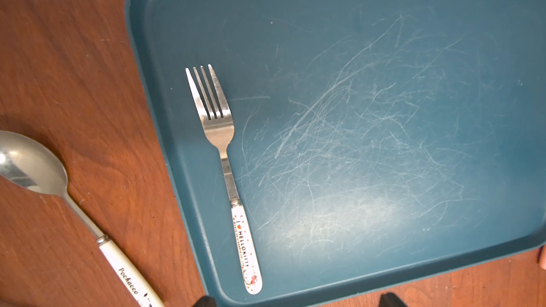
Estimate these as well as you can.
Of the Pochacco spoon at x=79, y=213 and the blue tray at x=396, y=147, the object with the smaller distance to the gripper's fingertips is the blue tray.
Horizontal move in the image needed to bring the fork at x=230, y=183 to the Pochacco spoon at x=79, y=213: left.
